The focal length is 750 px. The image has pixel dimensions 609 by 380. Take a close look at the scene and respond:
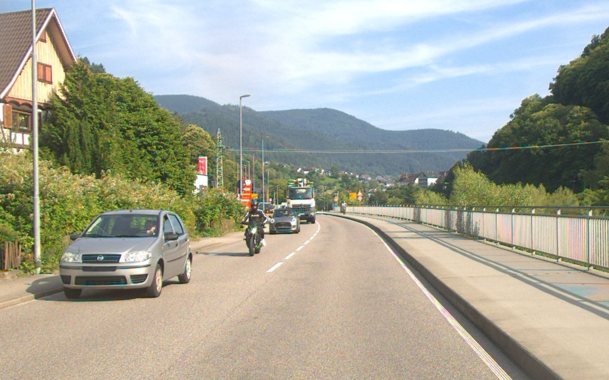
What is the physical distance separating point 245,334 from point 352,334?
128 centimetres

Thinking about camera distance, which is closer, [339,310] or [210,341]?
[210,341]

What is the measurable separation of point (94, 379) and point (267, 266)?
12588 mm

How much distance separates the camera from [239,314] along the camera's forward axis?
35.5 feet

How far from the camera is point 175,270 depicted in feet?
47.4

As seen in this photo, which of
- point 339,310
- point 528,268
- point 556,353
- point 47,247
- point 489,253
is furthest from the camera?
point 489,253

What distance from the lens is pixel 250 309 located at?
1132cm

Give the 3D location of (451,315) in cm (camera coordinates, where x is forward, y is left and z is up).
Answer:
(1033, -203, -167)

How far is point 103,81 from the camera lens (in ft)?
141

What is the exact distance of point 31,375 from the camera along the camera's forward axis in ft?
23.1

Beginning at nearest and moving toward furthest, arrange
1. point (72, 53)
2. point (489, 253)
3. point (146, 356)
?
point (146, 356)
point (489, 253)
point (72, 53)

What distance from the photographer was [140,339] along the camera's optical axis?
8.85m

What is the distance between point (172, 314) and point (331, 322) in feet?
7.86

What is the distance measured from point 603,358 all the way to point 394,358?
2115 millimetres

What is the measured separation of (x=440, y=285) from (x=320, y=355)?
6.43 metres

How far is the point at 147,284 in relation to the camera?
13324 mm

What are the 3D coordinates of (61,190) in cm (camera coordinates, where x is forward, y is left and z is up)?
(1815, 567, -3)

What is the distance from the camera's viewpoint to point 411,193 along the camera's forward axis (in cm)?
5164

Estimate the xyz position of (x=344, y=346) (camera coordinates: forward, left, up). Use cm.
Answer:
(815, -43, -162)

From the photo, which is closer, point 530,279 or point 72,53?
point 530,279

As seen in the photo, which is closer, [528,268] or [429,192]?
[528,268]

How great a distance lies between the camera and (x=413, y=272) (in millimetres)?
17004

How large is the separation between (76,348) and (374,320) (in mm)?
3854
